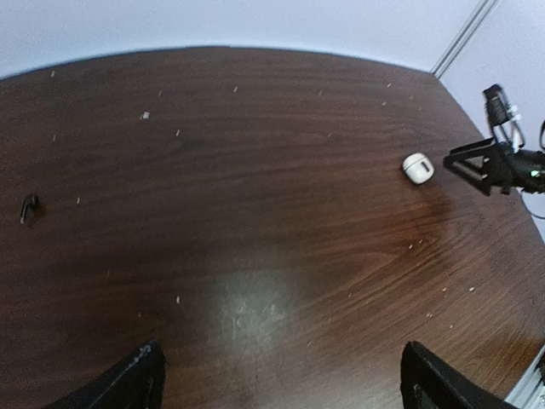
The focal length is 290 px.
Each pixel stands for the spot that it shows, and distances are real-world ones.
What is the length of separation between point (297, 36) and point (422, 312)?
21.13 inches

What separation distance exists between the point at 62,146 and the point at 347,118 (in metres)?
0.411

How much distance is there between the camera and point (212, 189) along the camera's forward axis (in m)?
0.306

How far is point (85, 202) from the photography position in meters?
0.256

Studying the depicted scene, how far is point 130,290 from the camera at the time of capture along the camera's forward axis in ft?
0.759

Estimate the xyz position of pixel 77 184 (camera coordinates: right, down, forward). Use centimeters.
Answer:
(-22.3, -3.2, 26.3)

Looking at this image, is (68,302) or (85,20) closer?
(68,302)

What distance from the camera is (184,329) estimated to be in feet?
0.755

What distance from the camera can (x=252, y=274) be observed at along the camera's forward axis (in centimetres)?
27.2

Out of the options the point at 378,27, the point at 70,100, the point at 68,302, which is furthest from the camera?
the point at 378,27

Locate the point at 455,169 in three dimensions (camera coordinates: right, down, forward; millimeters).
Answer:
(240, -60, 340)

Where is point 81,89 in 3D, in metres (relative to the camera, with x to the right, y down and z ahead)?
(-0.293, -0.183, 0.327)

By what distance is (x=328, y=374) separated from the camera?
9.52 inches

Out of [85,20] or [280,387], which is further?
[85,20]

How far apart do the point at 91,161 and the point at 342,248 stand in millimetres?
307

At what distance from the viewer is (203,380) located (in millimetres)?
212

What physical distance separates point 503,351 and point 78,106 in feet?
2.318

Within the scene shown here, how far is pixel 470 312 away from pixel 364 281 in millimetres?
180

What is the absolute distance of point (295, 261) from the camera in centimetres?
29.2

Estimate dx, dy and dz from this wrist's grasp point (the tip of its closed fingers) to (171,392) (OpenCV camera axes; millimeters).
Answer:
(-93, 99, 106)

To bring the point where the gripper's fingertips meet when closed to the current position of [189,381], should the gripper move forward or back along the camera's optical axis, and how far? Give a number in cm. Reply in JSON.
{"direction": "forward", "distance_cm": 11.6}

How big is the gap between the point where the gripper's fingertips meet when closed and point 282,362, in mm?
167

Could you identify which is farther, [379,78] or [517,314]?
[379,78]

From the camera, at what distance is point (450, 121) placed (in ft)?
1.816

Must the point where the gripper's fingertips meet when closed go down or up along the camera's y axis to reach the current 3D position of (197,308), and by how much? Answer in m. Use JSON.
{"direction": "down", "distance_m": 0.034}

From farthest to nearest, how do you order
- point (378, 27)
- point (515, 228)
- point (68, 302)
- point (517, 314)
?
point (378, 27) > point (515, 228) > point (517, 314) > point (68, 302)

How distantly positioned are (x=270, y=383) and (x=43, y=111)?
44.3 centimetres
